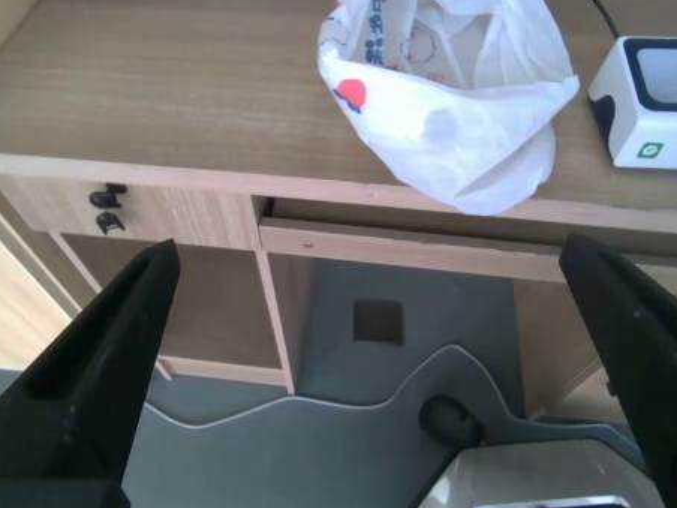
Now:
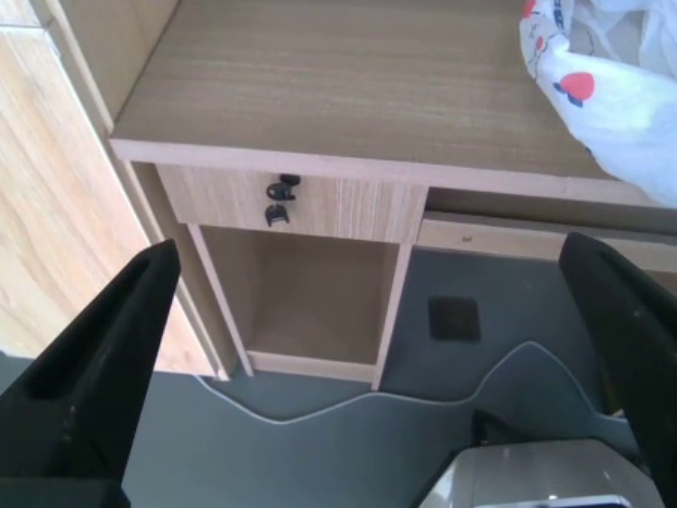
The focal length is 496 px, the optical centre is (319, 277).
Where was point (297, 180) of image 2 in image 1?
[123, 189]
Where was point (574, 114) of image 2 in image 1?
[357, 120]
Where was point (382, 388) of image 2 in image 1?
[299, 392]
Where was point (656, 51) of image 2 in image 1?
[494, 55]
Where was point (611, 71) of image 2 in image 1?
[381, 77]
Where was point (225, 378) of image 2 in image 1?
hidden
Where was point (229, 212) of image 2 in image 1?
[74, 220]
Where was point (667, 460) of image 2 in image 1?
on the gripper
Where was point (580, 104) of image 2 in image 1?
[358, 110]
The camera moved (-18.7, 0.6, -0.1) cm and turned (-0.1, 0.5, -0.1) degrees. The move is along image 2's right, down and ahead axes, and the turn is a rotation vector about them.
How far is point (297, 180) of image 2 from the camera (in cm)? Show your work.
Match in image 1: (123, 189)
Lens distortion: small
With the camera's turn undone = (123, 189) rotated by (0.1, -0.5, 0.1) degrees = (118, 187)
Disparity in x = 118 - 297 = -179 px
Pixels from centre = 118 - 319 = -201 px
Depth = (focal length * move right - pixels from centre * move ahead) / disparity = (496 * (-18.7) - (-201) * (-0.1)) / (-179) = (-9275.2 - 20.1) / (-179) = -9295.3 / (-179) = 51.9 cm
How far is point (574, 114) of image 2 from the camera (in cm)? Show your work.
Match in image 1: (357, 120)
Lens distortion: small
With the camera's turn undone = (357, 120) rotated by (0.1, -0.5, 0.1) degrees = (353, 119)
Disparity in x = 353 - 574 = -221 px
Pixels from centre = 353 - 319 = 34 px
Depth = (focal length * move right - pixels from centre * move ahead) / disparity = (496 * (-18.7) - 34 * (-0.1)) / (-221) = (-9275.2 - (-3.4)) / (-221) = -9271.8 / (-221) = 42.0 cm
